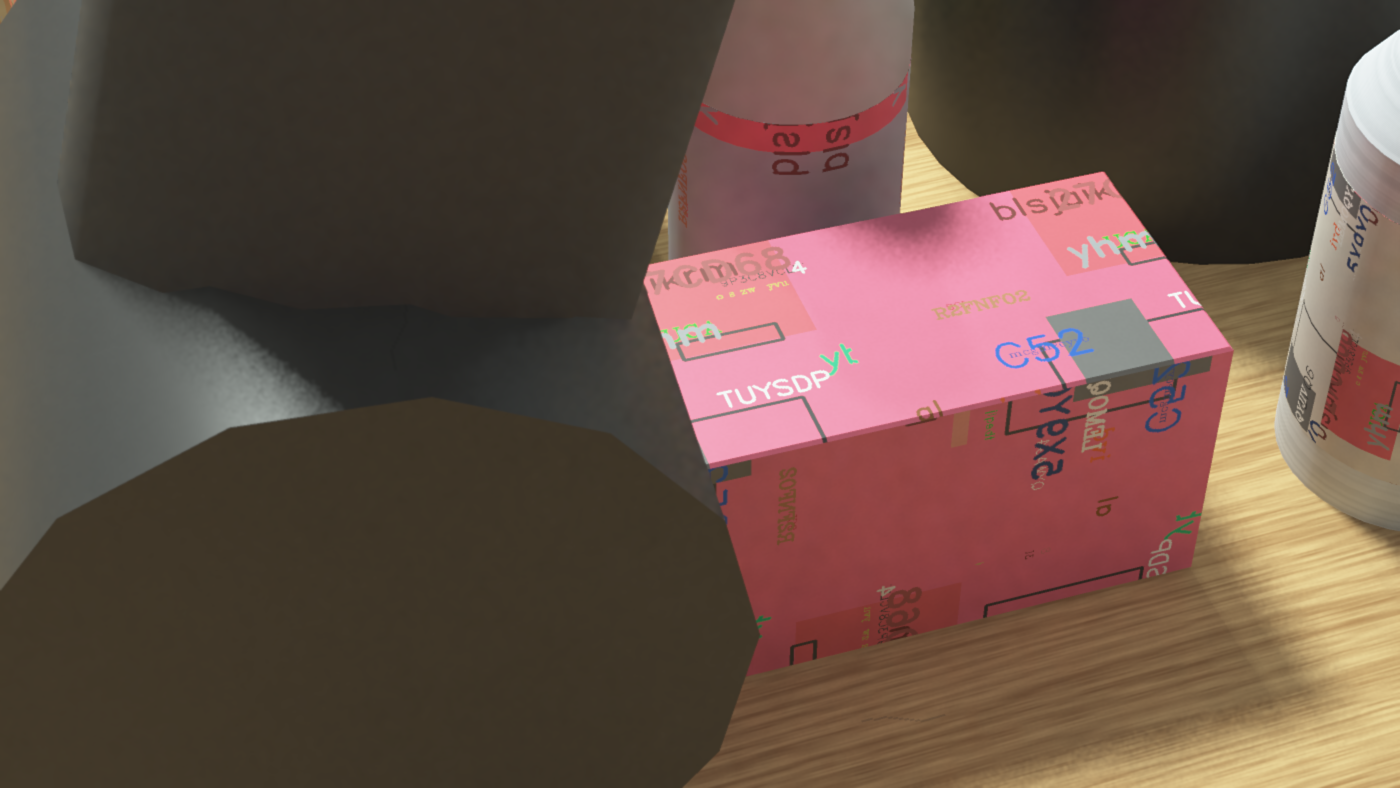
Along the viewing direction, how far away is the spot at x=1373, y=394? Round it.
58 cm

If you measured straight from the spot at x=964, y=81 to the spot at x=873, y=144 with a ruler, what would you get? Round it.
10 cm

Depth estimate for the spot at x=156, y=563, please. Round it.
30 cm

Which one is farther, camera-wise: the spot at x=9, y=0 or the spot at x=217, y=43?
The spot at x=9, y=0

